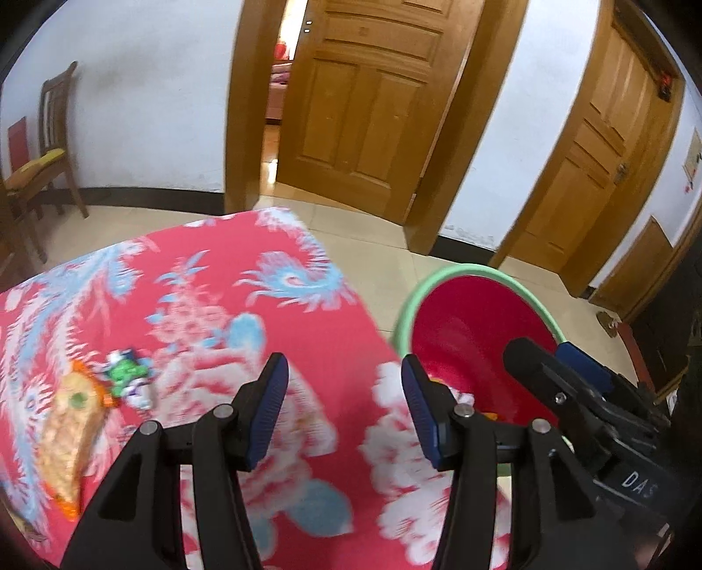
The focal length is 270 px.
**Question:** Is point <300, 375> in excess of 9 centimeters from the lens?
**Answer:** yes

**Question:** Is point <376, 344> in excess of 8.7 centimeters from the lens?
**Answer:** yes

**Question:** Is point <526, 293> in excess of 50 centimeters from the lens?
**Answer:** no

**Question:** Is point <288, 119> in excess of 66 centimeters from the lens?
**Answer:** yes

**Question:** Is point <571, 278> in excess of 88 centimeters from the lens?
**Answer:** yes

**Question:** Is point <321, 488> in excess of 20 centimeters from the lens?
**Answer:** no

